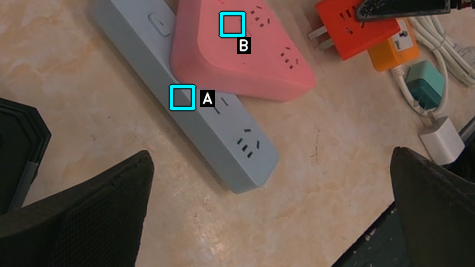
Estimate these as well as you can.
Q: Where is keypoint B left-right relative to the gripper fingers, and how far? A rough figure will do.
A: left by 31 millimeters
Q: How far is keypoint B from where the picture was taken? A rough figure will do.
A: 290 millimeters
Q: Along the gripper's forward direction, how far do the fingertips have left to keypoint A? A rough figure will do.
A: 97 millimeters
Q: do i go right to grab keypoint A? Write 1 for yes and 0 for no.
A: 0
